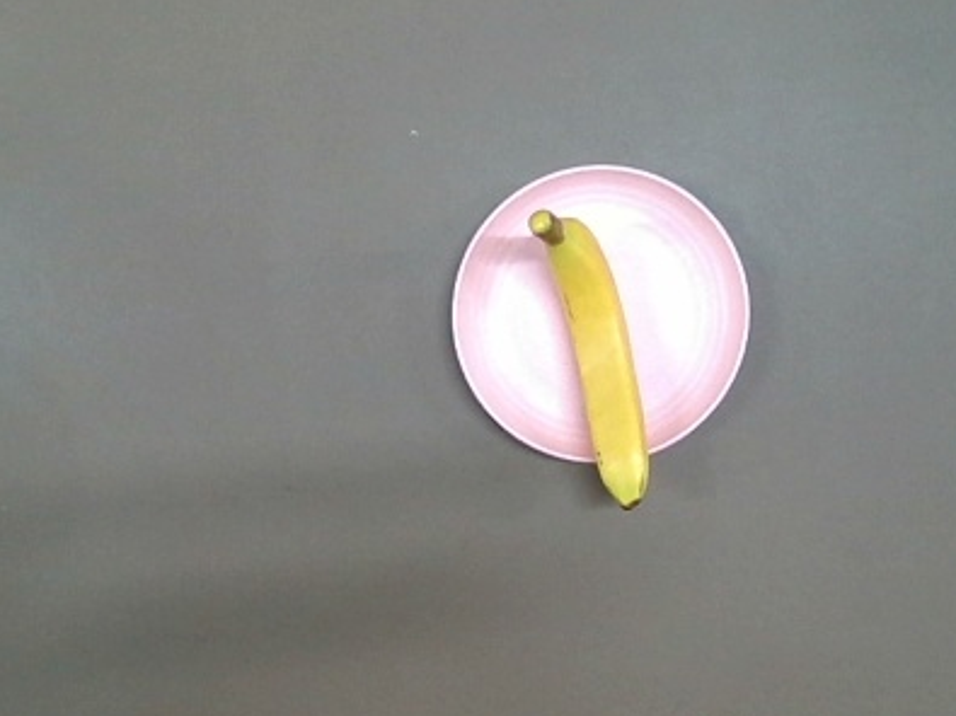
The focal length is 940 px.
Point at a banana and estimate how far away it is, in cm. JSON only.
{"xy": [611, 388], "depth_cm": 62.0}
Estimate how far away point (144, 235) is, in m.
0.650
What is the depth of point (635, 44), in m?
0.630
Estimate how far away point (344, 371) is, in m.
0.656
